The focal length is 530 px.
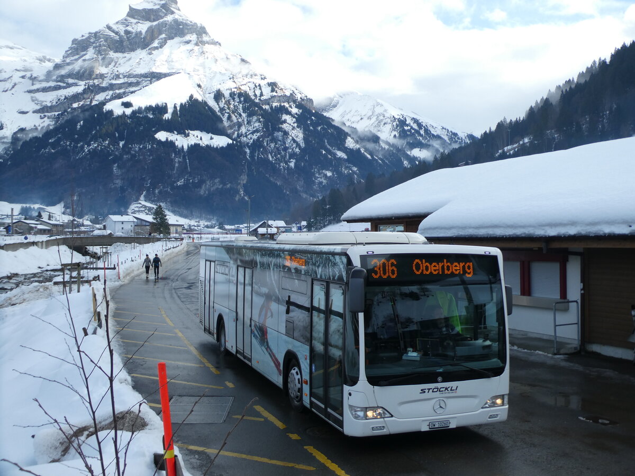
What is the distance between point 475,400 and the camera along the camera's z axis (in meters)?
7.48

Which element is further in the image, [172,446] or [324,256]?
[324,256]

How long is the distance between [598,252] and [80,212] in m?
21.7

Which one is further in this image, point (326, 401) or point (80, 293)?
point (80, 293)

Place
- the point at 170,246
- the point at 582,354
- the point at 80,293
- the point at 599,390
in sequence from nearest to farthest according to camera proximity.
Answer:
the point at 599,390
the point at 582,354
the point at 80,293
the point at 170,246

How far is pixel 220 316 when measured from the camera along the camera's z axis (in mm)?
14188

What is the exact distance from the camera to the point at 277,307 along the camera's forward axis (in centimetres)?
998

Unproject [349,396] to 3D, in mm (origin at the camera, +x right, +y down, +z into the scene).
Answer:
(426, 2109, 7105)

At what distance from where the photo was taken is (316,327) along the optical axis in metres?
8.19

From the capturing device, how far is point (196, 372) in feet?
40.9

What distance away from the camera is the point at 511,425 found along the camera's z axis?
8.86 meters

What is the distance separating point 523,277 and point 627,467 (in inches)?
384

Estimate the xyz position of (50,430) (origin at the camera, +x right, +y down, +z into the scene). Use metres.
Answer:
(-3.58, 2.57, 7.14)

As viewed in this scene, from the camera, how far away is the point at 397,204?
902 inches

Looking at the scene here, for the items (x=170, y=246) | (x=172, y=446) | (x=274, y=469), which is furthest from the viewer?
(x=170, y=246)

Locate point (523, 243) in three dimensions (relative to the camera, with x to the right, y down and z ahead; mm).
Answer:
(5689, 139, 14742)

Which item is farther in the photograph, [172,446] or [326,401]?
[326,401]

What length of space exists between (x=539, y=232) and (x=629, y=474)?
7970 mm

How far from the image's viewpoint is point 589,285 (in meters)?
14.6

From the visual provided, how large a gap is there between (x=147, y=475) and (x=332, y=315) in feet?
10.3

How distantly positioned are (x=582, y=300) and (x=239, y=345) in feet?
30.7

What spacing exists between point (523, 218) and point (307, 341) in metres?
8.81

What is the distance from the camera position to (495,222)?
1560 cm
